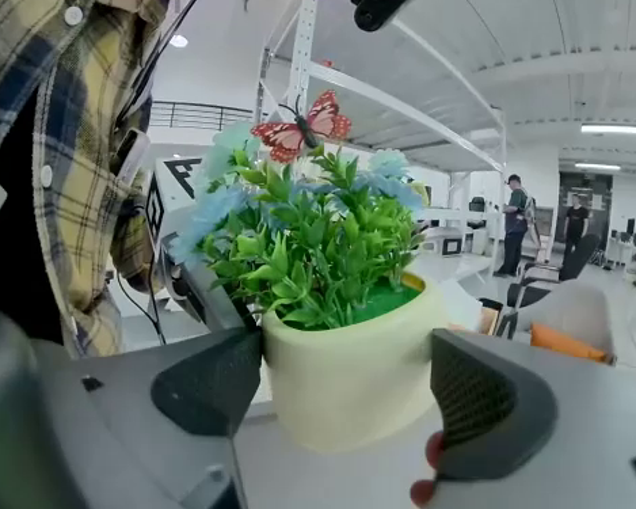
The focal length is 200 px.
depth at the cream pot located at (350, 365): 7.0 cm.
depth at pixel (347, 262): 8.7 cm.
depth at pixel (172, 234): 15.0 cm.
